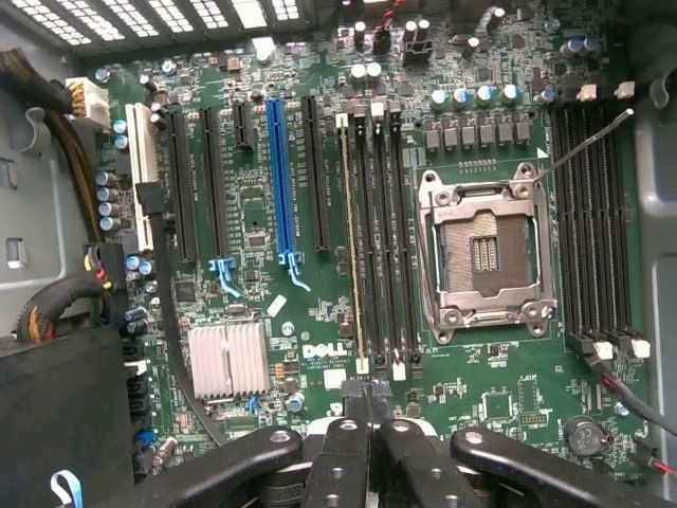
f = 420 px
Prompt: What's the range from the camera to the surface at <436, 363>?
(A) 160 mm
(B) 251 mm
Response: B

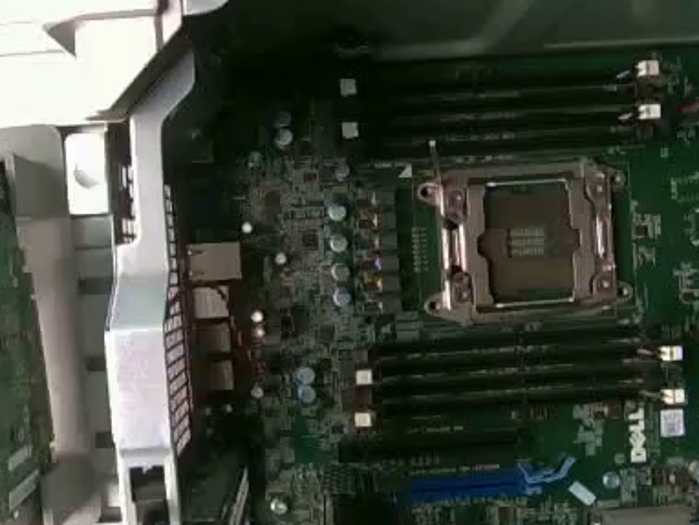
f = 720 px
Prompt: What's the range from the camera to the surface at <665, 430>?
(A) 361 mm
(B) 177 mm
Response: A

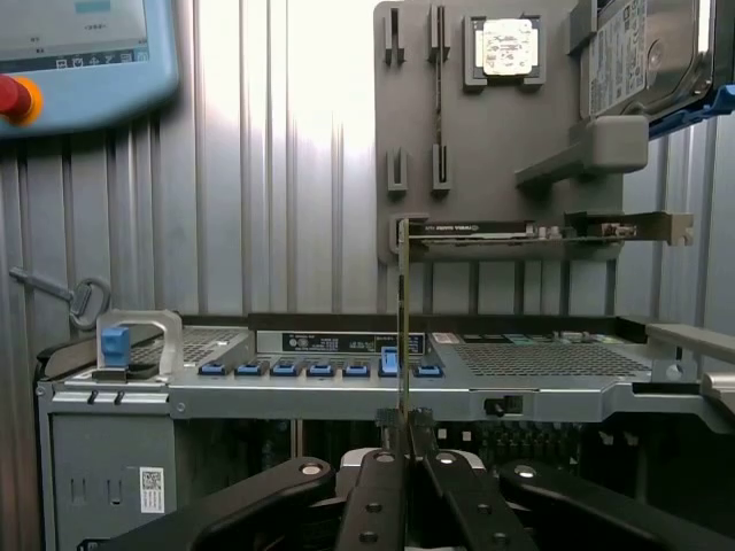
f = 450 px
Prompt: What's the range from the camera to the surface at <447, 272>?
(A) 392 mm
(B) 1386 mm
(C) 737 mm
Response: A

